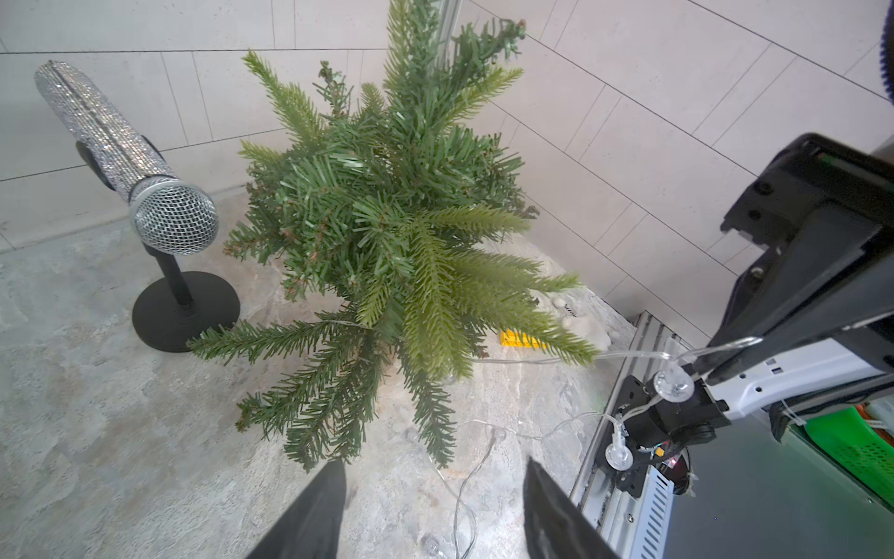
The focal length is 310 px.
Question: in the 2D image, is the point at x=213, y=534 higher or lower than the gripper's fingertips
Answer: lower

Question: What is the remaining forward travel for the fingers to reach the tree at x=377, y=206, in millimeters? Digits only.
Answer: 142

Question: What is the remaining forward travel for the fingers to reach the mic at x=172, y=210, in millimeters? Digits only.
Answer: 151

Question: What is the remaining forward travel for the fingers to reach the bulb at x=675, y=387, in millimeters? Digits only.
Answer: 244

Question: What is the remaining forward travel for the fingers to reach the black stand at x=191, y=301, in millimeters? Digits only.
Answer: 292

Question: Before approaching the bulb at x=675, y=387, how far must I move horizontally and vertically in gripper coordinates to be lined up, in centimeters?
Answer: right 30.9, then down 19.6

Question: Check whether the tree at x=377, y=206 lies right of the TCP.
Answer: no

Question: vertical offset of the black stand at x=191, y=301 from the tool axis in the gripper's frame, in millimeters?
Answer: down 104

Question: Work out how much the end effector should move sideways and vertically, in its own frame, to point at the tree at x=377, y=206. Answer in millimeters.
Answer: left 38, then up 43

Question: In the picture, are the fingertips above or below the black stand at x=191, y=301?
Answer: below

